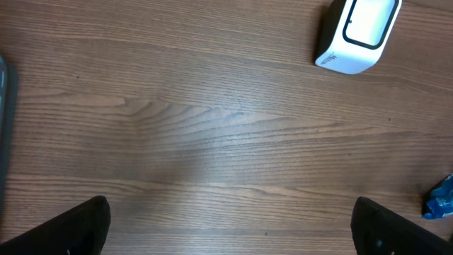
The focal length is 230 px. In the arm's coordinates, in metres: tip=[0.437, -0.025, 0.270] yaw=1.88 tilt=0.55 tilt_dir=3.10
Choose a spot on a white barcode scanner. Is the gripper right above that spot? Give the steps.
White barcode scanner: at (359, 20)
Going straight down, the gripper lands at: (191, 159)
Offset right in the picture ≈ 0.242 m
Offset up in the picture ≈ 0.211 m
Picture right, in the arm's axes = (cos(yaw), sin(yaw)) = (cos(1.88), sin(1.88)) = (-0.304, 0.953)
Picture up, in the arm's axes = (-sin(yaw), cos(yaw)) = (-0.953, -0.304)
Move = offset right * picture right + offset up * picture up = 0.242 * (-0.304, 0.953) + 0.211 * (-0.953, -0.304) = (-0.275, 0.166) m
Target = tip + move = (0.437, -0.025) + (-0.275, 0.166) = (0.162, 0.141) m
Length of the move = sqrt((-0.275)^2 + 0.166^2) = 0.321 m
Lined up (within 0.02 m)? 0.321 >= 0.02, so no
